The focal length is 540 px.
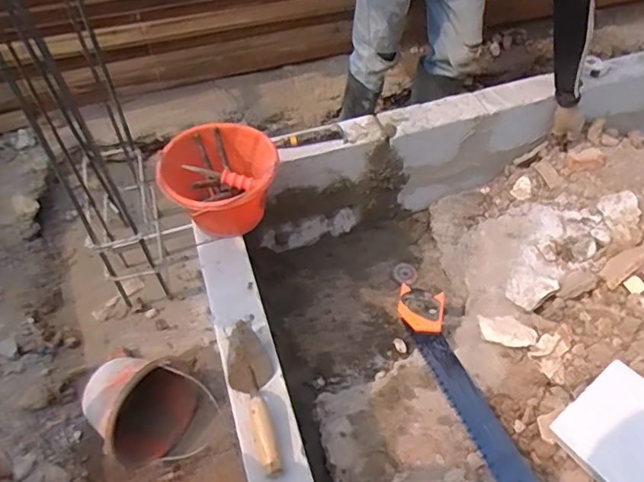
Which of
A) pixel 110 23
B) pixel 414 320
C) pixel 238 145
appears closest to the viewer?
pixel 238 145

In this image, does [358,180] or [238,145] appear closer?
[238,145]

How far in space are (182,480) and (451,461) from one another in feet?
1.88

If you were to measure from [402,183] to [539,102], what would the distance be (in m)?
0.41

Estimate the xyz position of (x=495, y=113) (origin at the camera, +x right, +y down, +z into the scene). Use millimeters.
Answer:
(445, -328, 1352)

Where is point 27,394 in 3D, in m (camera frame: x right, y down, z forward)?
(-0.657, 0.341, 1.260)

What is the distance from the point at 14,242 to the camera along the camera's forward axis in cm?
147.6

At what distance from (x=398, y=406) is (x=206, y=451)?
0.44 m

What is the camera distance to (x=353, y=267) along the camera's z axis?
1.48 metres

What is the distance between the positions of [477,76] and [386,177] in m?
0.72

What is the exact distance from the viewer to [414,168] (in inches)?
55.51

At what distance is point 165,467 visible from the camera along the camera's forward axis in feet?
3.99

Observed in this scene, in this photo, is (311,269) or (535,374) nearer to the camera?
(535,374)

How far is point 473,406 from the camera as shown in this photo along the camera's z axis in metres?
1.13

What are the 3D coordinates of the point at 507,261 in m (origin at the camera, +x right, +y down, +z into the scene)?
(0.460, 0.050, 1.324)

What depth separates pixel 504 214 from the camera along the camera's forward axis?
4.671 feet

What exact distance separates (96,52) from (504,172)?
118.1 centimetres

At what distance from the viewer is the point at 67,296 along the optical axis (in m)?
1.44

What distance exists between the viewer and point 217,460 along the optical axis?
1.23 meters

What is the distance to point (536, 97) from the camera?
4.490 ft

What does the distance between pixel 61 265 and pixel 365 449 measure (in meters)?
0.94

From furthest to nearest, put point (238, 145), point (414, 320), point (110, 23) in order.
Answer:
1. point (110, 23)
2. point (414, 320)
3. point (238, 145)
